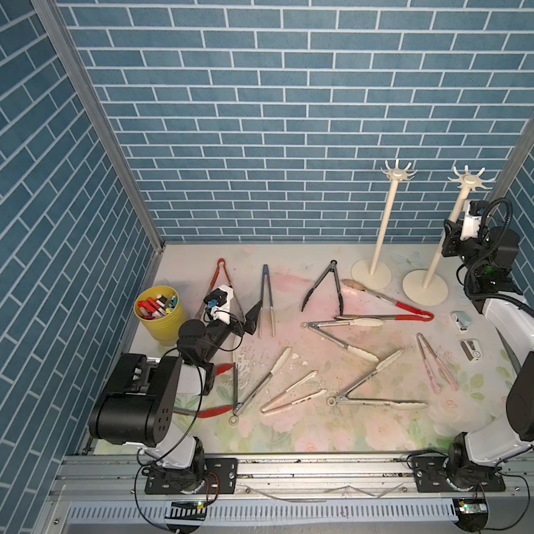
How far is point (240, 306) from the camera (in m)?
1.049
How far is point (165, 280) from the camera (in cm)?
112.1
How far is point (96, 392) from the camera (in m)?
0.906
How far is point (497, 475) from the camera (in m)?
0.753
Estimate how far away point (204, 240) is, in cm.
127.8
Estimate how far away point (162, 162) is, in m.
1.015
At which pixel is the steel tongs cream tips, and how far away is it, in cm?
(361, 353), 92.4 cm
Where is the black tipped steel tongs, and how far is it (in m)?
(332, 267), 1.155 m
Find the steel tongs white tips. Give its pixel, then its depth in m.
(234, 421), 0.830 m
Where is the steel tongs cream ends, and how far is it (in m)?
(344, 398), 0.849 m
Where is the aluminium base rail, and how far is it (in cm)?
(329, 491), 73.6 cm
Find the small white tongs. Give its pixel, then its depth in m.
(267, 407), 0.851 m
